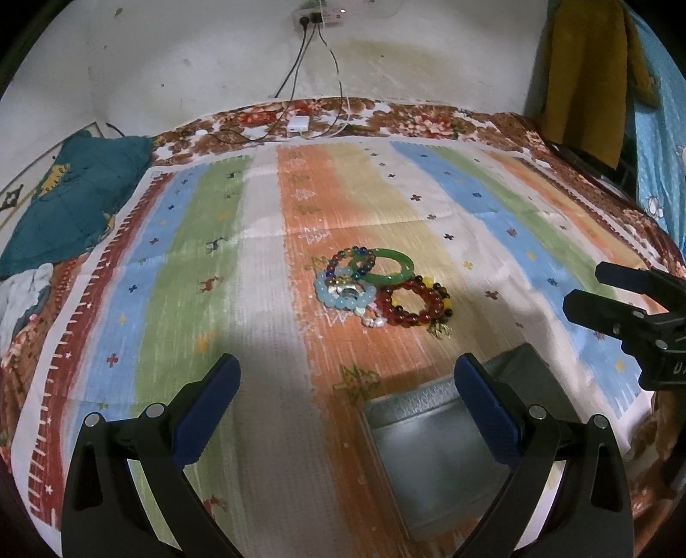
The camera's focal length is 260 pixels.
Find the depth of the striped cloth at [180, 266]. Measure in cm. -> approximately 30.8 centimeters
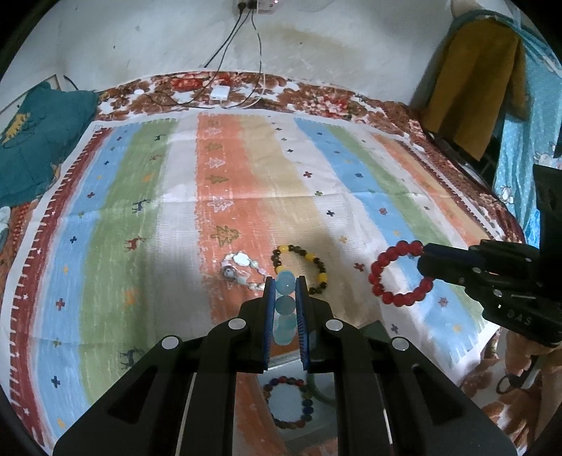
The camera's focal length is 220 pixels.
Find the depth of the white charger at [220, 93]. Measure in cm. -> approximately 68.7 centimeters
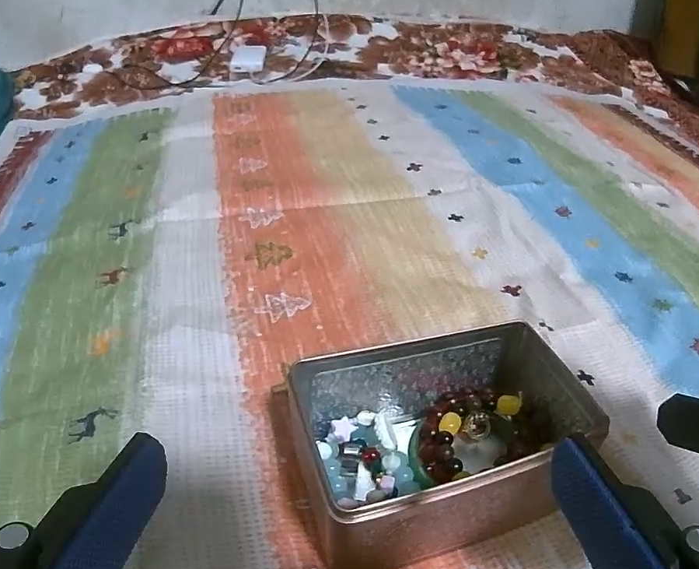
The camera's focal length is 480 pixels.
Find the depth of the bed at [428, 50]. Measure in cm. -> approximately 98.3 centimeters
